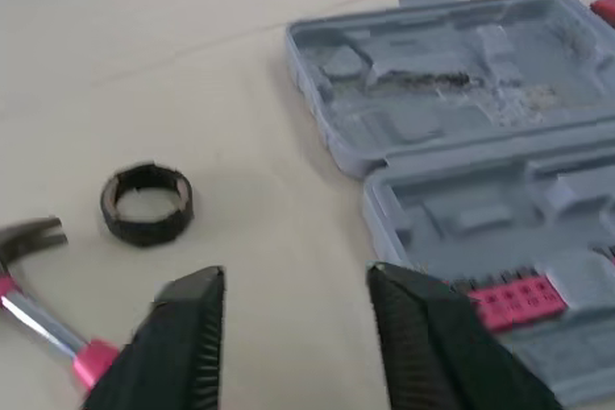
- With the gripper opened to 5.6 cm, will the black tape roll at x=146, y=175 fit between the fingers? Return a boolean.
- True
